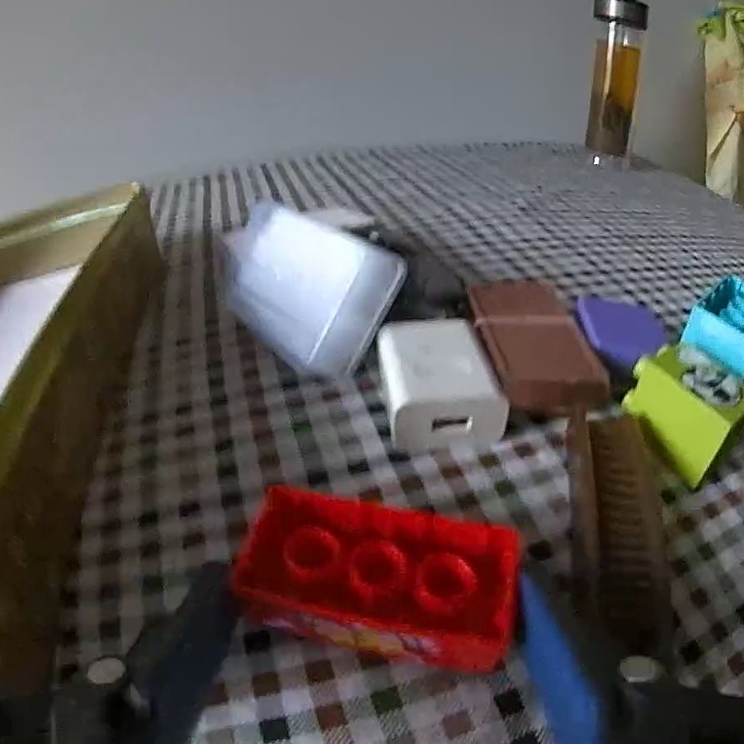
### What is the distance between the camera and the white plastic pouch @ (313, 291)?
17.3 centimeters

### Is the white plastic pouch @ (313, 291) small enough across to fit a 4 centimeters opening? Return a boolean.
false

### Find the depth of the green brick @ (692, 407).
13.8 centimeters

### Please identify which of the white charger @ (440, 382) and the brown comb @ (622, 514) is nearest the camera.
the brown comb

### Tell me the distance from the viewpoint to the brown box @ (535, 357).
17.1 centimeters

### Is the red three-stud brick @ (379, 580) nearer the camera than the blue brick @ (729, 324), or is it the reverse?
the red three-stud brick

